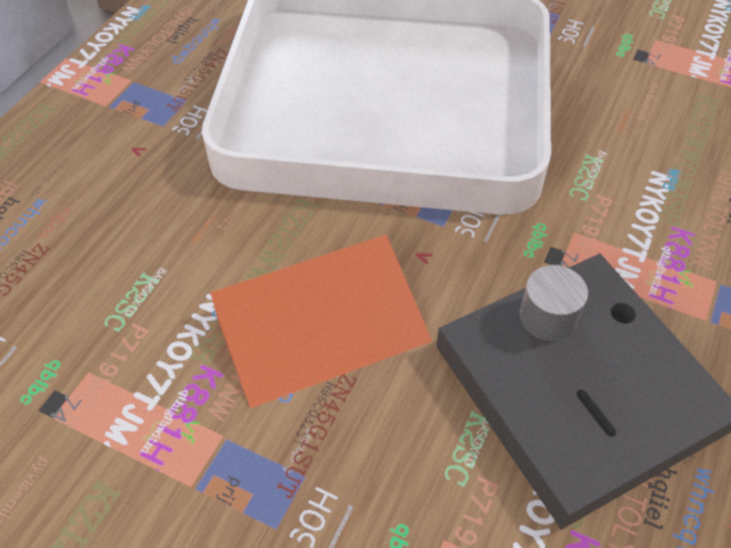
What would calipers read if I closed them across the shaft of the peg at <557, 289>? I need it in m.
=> about 0.04 m
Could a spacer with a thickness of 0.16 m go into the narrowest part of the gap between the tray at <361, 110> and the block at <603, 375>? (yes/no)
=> no
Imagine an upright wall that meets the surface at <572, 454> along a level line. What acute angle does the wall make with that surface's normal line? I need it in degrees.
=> about 0 deg
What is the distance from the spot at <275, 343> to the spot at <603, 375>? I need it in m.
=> about 0.22 m
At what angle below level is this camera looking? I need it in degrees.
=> about 54 deg
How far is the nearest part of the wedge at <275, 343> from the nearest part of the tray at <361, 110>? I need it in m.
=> about 0.05 m
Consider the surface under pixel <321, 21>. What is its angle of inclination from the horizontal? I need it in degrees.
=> about 0 deg
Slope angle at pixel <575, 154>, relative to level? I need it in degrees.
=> about 0 deg
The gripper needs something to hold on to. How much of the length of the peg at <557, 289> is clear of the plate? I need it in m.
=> about 0.03 m
